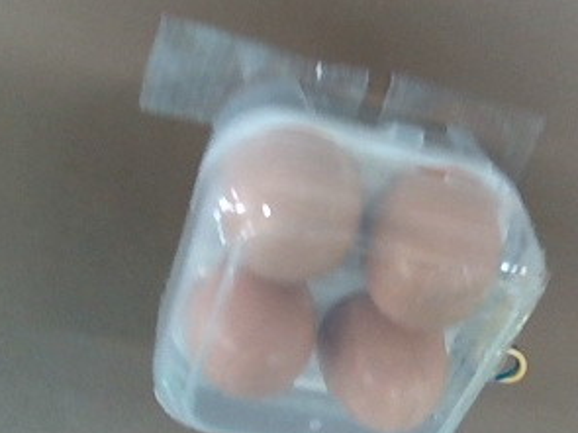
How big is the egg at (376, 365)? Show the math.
Real size ≈ 4.4 cm
Edge pixels: (320, 336), (439, 399)
Size in the image = √((439 − 320)² + (399 − 336)²) = 135 px
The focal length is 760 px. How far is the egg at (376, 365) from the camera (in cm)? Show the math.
Distance = focal length × real size / size in the image = 760 × 4.4 / 135 = 24.8 cm
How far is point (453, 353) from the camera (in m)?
0.262
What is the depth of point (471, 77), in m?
0.247
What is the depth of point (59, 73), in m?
0.233
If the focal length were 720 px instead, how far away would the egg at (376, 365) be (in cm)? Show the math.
Distance = focal length × real size / size in the image = 720 × 4.4 / 135 = 23.5 cm
